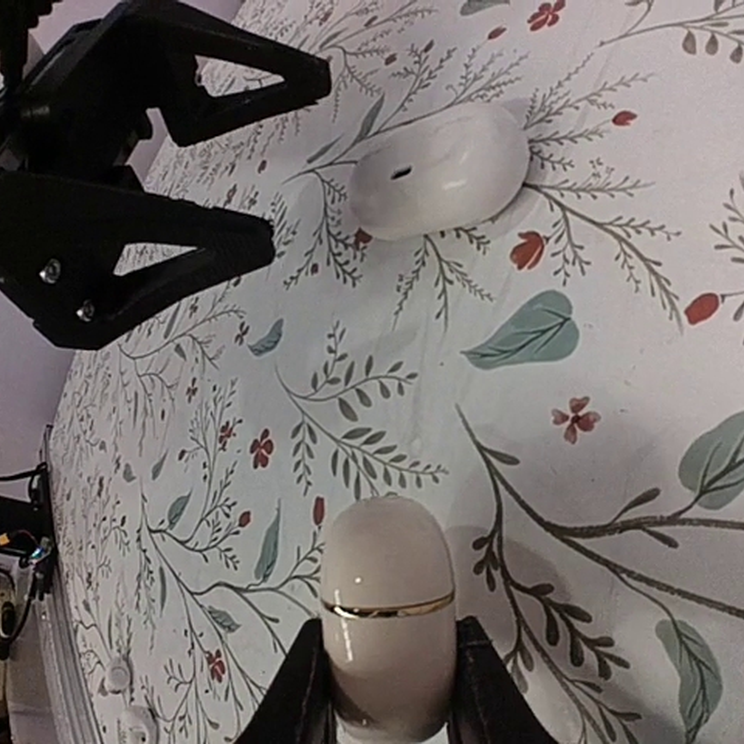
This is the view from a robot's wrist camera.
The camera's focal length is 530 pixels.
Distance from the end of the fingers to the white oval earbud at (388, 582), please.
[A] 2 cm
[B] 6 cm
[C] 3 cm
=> [C] 3 cm
